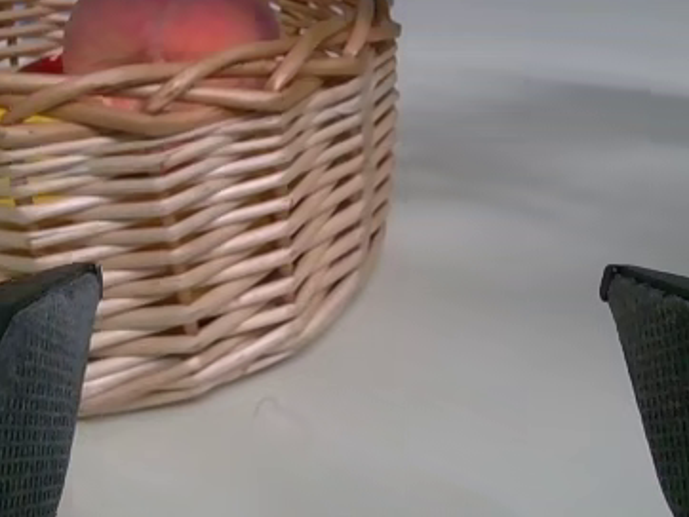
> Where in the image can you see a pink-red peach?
(170, 23)
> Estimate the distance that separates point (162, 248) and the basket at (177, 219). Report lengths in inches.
roughly 0.3 inches
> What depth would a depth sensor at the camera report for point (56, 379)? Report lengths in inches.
The camera is 3.3 inches from point (56, 379).
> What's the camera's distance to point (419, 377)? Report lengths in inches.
Roughly 8.9 inches.
